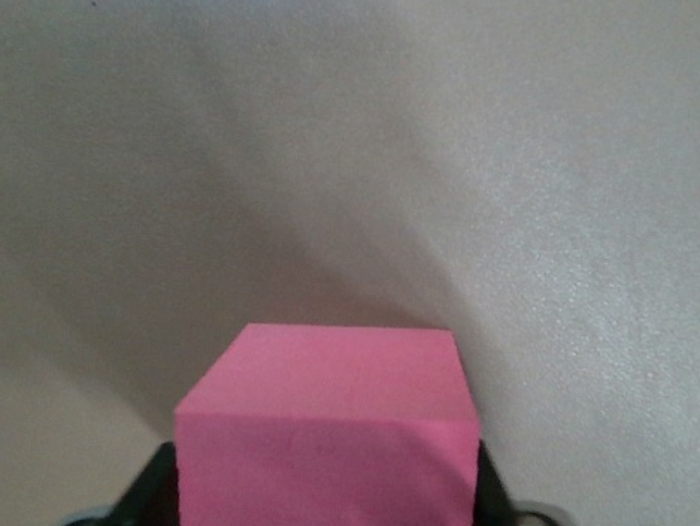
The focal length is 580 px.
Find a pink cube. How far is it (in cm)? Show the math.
Location: (326, 440)
Opposite edges: (178, 463), (475, 463)
Span in the image = 475 - 178 = 297 px
True span ≈ 5.8 cm
Depth = focal length · true span / span in the image = 580 · 5.8 / 297 = 11.3 cm
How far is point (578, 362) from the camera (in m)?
0.166
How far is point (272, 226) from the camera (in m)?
0.164
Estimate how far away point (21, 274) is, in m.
0.169
